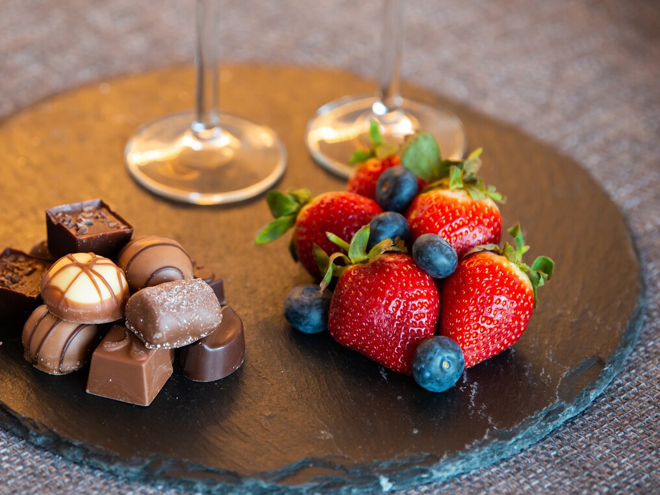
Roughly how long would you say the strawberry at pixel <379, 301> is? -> ~0.056 metres
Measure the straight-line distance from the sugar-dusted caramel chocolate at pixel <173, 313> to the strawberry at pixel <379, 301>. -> ~0.073 metres
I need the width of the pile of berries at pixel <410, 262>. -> ~0.102 metres
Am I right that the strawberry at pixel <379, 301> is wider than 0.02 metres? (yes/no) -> Yes
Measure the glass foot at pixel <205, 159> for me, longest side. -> ~0.071 metres
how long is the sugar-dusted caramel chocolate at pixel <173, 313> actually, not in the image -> ~0.032 metres
